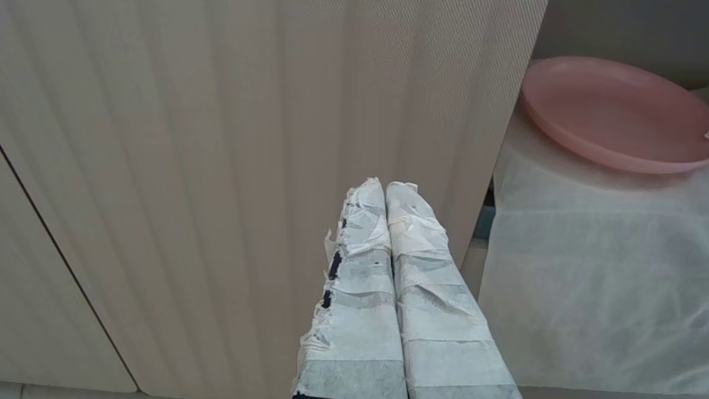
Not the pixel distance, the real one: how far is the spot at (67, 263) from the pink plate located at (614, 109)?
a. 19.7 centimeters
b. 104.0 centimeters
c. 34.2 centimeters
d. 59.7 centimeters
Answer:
d. 59.7 centimeters
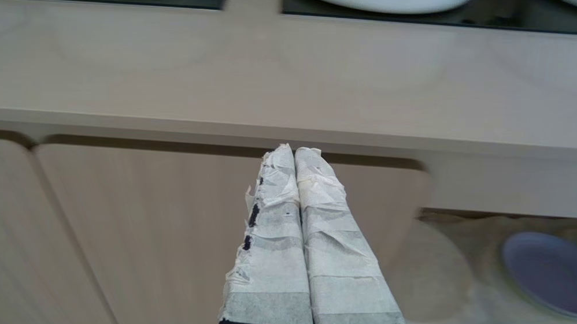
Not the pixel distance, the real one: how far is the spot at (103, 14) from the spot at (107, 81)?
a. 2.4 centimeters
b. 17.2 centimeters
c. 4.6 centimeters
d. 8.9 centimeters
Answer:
b. 17.2 centimeters
